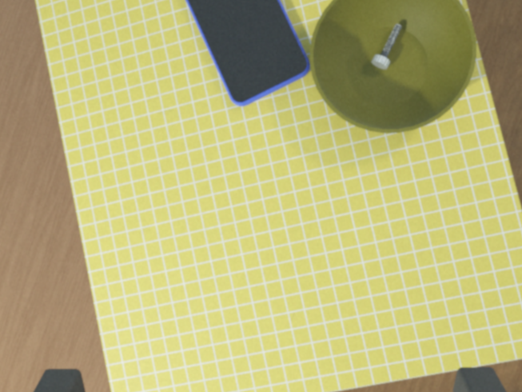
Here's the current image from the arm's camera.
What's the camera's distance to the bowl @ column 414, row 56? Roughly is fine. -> 0.41 m.
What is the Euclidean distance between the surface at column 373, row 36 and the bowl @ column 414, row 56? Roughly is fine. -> 0.04 m.
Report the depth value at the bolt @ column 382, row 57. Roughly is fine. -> 0.40 m.
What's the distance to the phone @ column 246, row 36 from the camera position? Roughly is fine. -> 0.43 m.
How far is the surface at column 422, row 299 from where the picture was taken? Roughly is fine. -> 0.40 m.
